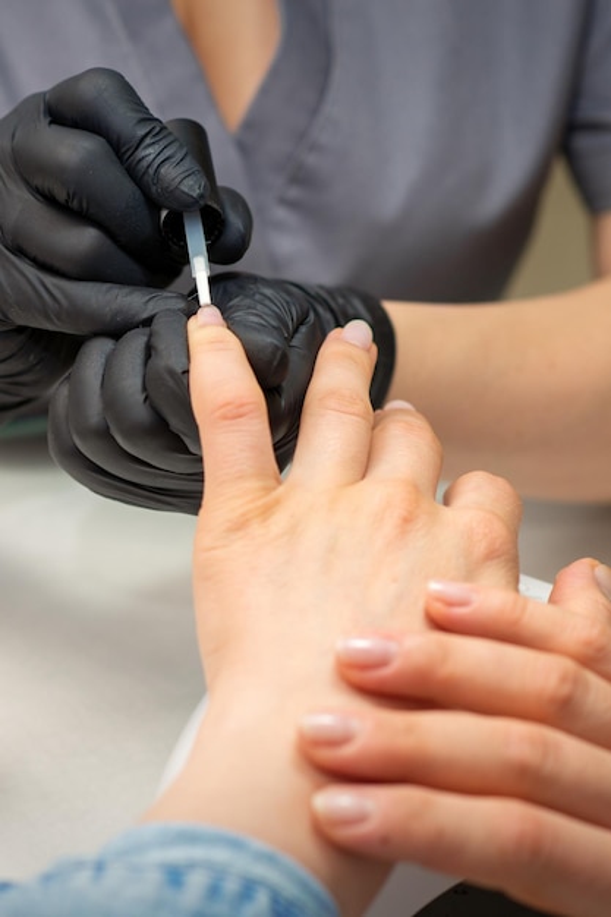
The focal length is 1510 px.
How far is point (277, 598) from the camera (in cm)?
34.6
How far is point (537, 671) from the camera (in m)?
0.343
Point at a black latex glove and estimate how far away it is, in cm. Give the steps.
Pixel: (151, 388)
Opposite edges: (57, 459), (374, 298)
Apparent size = √((374 - 57)² + (459 - 298)²) = 356 px
Real size ≈ 9.5 cm
Depth = focal length × real size / apparent size = 1510 × 9.5 / 356 = 40.3 cm
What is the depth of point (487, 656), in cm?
34.0
